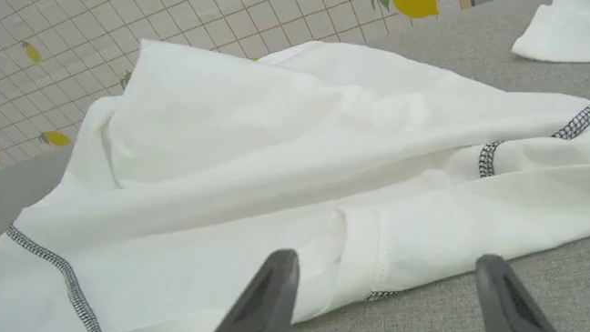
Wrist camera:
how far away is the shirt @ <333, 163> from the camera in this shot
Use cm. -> 25.4
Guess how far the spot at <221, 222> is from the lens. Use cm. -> 28.6
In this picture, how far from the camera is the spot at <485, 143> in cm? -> 21.6
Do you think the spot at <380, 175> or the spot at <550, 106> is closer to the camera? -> spot at <550, 106>
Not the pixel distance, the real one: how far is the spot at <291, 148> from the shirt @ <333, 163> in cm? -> 3.6
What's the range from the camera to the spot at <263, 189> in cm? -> 27.1
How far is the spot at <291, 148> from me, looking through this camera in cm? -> 28.0
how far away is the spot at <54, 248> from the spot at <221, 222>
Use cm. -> 12.1
